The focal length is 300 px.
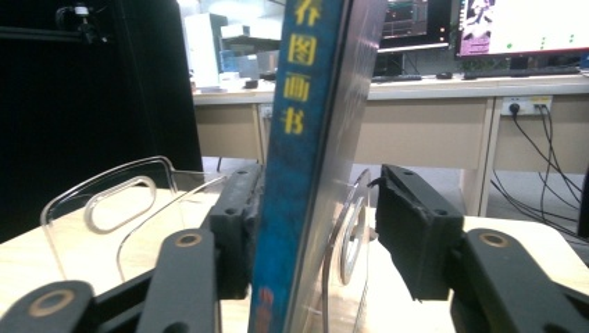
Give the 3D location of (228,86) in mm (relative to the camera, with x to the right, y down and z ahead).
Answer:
(-424, -516, 1954)

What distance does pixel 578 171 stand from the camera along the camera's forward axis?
4.111ft

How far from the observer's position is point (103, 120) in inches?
55.85

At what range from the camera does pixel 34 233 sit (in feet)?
1.66

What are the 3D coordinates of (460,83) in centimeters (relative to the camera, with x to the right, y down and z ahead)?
(73.5, -36.5, 132.6)

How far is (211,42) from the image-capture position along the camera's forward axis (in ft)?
12.64

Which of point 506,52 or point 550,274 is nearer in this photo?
point 550,274

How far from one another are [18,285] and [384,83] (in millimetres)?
1501

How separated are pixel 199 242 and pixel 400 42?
1.98 meters

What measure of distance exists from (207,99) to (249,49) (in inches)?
99.29

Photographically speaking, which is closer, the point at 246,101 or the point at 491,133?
the point at 491,133

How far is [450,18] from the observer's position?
163.9 centimetres

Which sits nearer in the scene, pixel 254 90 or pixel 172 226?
pixel 172 226

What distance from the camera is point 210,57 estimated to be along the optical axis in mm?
3905

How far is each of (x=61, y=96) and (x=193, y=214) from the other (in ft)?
4.38

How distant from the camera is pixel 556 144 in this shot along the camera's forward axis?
4.114ft

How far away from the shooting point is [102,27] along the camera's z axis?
132.4cm

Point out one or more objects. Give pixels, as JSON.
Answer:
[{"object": "rack divider", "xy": [352, 235]}]
